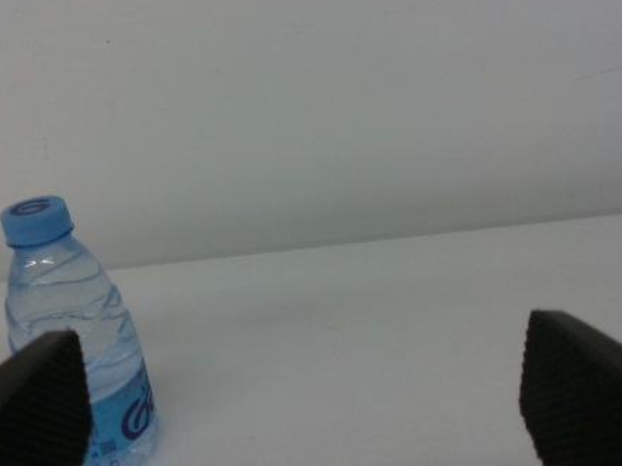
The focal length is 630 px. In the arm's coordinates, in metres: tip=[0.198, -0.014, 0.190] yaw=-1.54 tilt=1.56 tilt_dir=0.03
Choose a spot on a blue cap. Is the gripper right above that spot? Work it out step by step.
Blue cap: at (37, 222)
Where the gripper would land: below the image
Offset right in the image ≈ -0.134 m
Offset up in the image ≈ 0.201 m
Image right, in the arm's axes = (cos(yaw), sin(yaw)) = (cos(-1.54), sin(-1.54)) = (0.031, -1.000)
Image up, in the arm's axes = (-sin(yaw), cos(yaw)) = (1.000, 0.031)
Move = offset right × image right + offset up × image up = -0.134 × (0.031, -1.000) + 0.201 × (1.000, 0.031) = (0.197, 0.140) m
Goal = tip + move = (0.198, -0.014) + (0.197, 0.140) = (0.395, 0.126) m
Distance to move = √(0.197² + 0.140²) = 0.242 m
Lined up (within 0.02 m)? 0.242 ≥ 0.02, so no
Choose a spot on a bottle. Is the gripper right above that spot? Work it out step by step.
Bottle: at (62, 298)
Where the gripper would land: below the image
Offset right in the image ≈ -0.123 m
Offset up in the image ≈ 0.188 m
Image right, in the arm's axes = (cos(yaw), sin(yaw)) = (cos(-1.54), sin(-1.54)) = (0.031, -1.000)
Image up, in the arm's axes = (-sin(yaw), cos(yaw)) = (1.000, 0.031)
Move = offset right × image right + offset up × image up = -0.123 × (0.031, -1.000) + 0.188 × (1.000, 0.031) = (0.184, 0.129) m
Goal = tip + move = (0.198, -0.014) + (0.184, 0.129) = (0.382, 0.115) m
Distance to move = √(0.184² + 0.129²) = 0.225 m
Lined up (within 0.02 m)? 0.225 ≥ 0.02, so no
